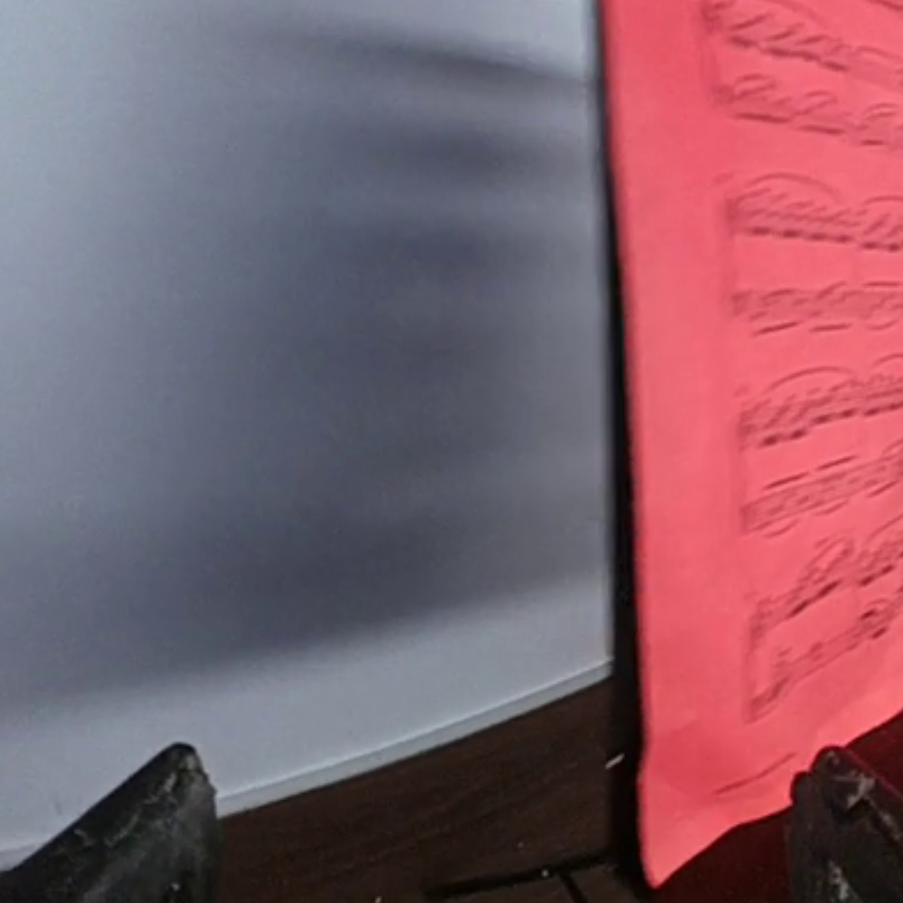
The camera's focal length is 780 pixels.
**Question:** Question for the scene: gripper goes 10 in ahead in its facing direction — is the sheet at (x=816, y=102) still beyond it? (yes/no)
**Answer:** no

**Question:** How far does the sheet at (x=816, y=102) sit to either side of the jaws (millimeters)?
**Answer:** right 79 mm

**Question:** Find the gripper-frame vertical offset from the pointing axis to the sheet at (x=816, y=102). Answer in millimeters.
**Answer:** up 82 mm

